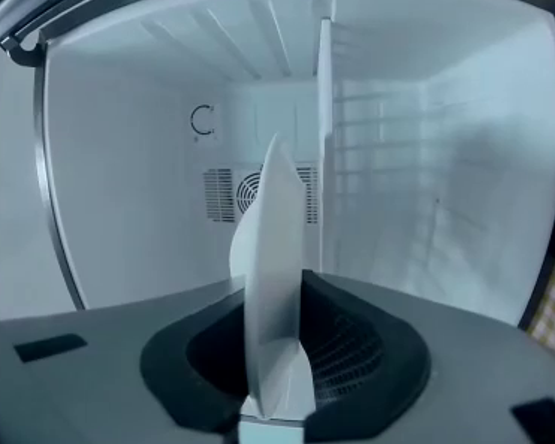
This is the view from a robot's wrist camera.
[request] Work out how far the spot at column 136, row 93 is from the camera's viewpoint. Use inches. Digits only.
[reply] 8.6
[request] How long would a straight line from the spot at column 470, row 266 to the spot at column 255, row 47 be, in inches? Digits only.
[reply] 12.8
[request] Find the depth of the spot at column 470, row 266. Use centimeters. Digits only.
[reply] 21.5
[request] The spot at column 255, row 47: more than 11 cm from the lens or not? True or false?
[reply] True
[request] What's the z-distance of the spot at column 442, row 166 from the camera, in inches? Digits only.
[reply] 9.9
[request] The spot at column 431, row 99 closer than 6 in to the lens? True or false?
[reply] False
